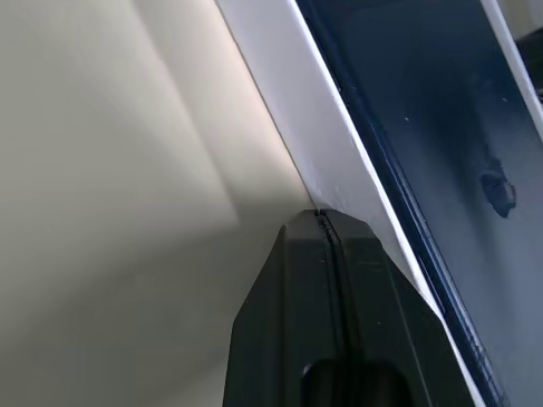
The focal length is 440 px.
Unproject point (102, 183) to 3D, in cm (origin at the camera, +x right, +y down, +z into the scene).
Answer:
(-3.1, -0.4, 8.0)

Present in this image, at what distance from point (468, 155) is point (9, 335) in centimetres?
10.3

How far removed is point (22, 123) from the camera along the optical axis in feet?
0.244

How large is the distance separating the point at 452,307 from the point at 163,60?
79mm

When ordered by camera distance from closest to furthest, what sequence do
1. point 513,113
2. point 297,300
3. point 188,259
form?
point 297,300, point 188,259, point 513,113

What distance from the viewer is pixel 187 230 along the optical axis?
0.088 metres

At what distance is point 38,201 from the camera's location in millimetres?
74

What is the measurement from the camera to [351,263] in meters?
0.071

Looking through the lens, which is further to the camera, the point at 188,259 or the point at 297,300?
the point at 188,259

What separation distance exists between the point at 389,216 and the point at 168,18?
6.2cm

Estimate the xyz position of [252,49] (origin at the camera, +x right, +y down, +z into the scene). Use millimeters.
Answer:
(-4, -34, 96)

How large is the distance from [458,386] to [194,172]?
0.060 meters

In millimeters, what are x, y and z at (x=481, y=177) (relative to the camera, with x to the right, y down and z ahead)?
(52, -6, 109)

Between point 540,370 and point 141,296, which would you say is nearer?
point 141,296

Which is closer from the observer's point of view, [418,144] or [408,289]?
[408,289]

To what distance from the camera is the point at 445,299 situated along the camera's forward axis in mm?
92

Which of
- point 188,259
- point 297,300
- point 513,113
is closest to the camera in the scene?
point 297,300

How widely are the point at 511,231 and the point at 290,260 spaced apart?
70 mm

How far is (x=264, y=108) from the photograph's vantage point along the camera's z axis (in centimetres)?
10.1

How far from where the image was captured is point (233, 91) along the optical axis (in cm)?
9.8

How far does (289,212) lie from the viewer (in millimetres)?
100

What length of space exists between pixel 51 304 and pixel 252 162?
0.048 meters

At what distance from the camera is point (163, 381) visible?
0.080 metres
